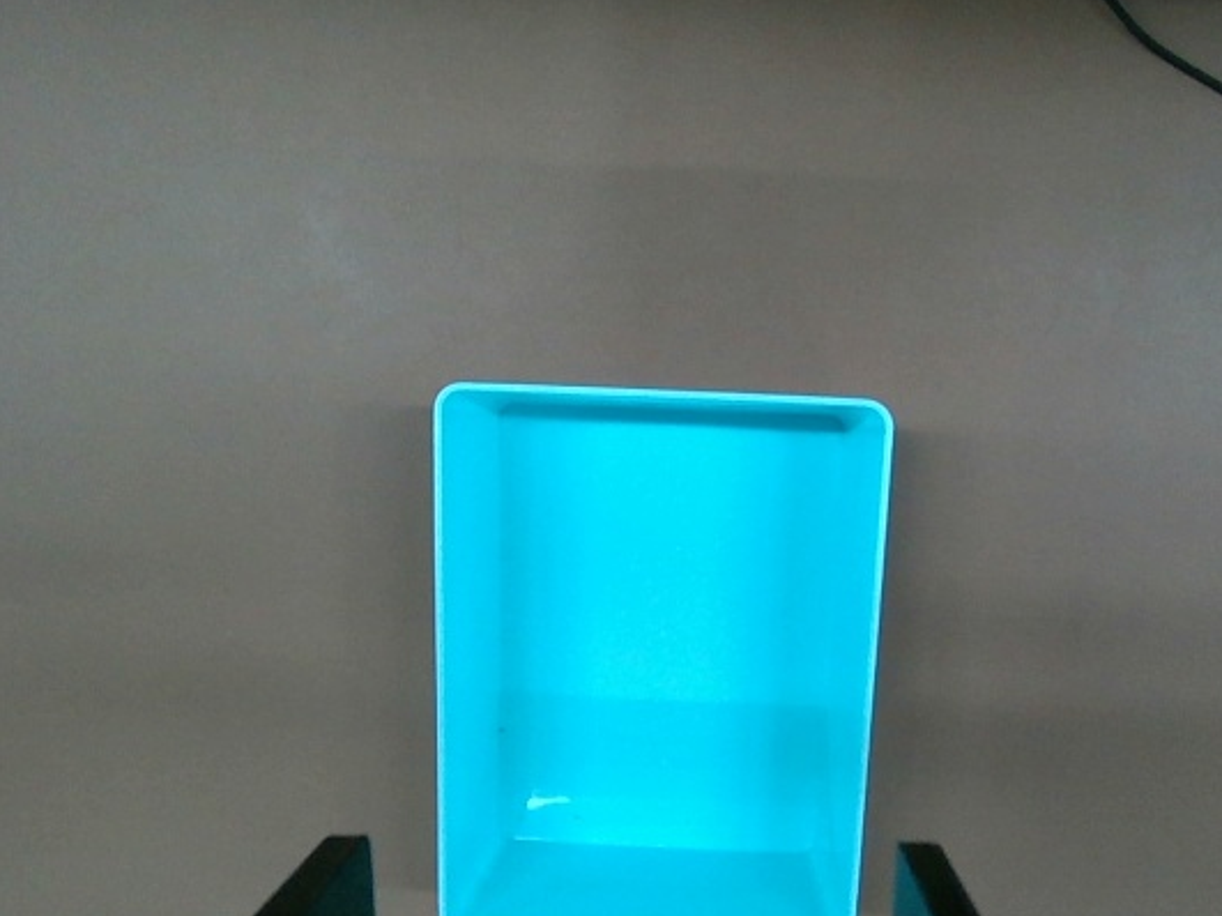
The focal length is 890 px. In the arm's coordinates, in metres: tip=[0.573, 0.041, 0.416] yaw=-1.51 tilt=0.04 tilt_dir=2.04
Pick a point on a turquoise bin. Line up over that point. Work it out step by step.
Turquoise bin: pixel (661, 558)
Spot straight below the gripper: (699, 549)
Offset right in the image ≈ -0.024 m
Offset up in the image ≈ -0.006 m
Image right, in the arm's axes = (cos(yaw), sin(yaw)) = (cos(-1.51), sin(-1.51)) = (0.061, -0.998)
Image up, in the arm's axes = (-sin(yaw), cos(yaw)) = (0.998, 0.061)
Move = offset right × image right + offset up × image up = -0.024 × (0.061, -0.998) + (-0.006) × (0.998, 0.061) = (-0.007, 0.024) m
Goal = tip + move = (0.573, 0.041) + (-0.007, 0.024) = (0.566, 0.065) m
Distance to move = √((-0.007)² + 0.024²) = 0.025 m
Lined up already (within 0.02 m)? 0.025 ≥ 0.02, so no
